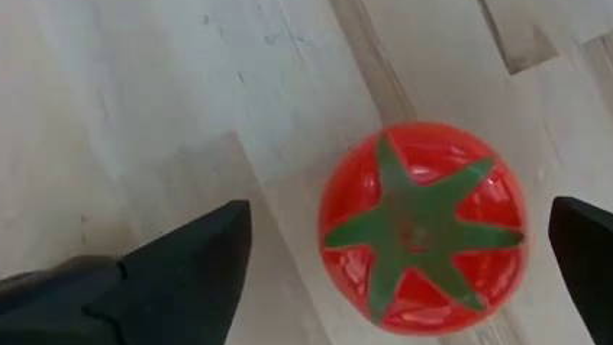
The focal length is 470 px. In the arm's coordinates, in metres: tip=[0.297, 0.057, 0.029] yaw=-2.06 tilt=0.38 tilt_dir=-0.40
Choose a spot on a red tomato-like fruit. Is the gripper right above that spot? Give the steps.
Red tomato-like fruit: pixel (422, 226)
Going straight down, the gripper lands at: (415, 224)
Offset right in the picture ≈ 0.001 m
Offset up in the picture ≈ 0.000 m
Picture right, in the arm's axes = (cos(yaw), sin(yaw)) = (cos(-2.06), sin(-2.06)) = (-0.470, -0.883)
Picture up, in the arm's axes = (-sin(yaw), cos(yaw)) = (0.883, -0.470)
Move = offset right × picture right + offset up × picture up = 0.001 × (-0.470, -0.883) + 0.000 × (0.883, -0.470) = (0.000, -0.001) m
New position = tip + move = (0.297, 0.057) + (0.000, -0.001) = (0.297, 0.056) m
Length of the move = √(0.000² + (-0.001)²) = 0.001 m
Lined up (within 0.02 m)? 0.001 < 0.02, so yes
